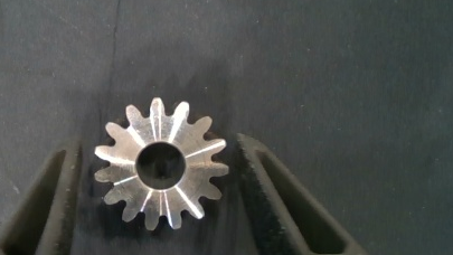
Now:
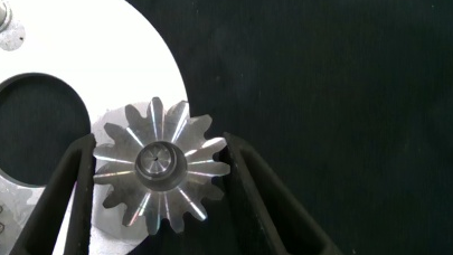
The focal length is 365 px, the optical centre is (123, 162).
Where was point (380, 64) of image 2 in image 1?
out of view
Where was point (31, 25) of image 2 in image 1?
out of view
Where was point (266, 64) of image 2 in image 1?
out of view
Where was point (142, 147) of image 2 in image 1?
moved
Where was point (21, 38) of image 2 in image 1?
out of view
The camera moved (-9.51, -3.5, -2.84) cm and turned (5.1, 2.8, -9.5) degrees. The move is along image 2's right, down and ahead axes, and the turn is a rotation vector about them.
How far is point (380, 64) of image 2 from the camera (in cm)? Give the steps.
In image 1: out of view, so can't triangulate
Estimated depth ≈ 15.8 cm
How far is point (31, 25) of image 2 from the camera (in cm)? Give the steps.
In image 1: out of view, so can't triangulate
Estimated depth ≈ 16.1 cm
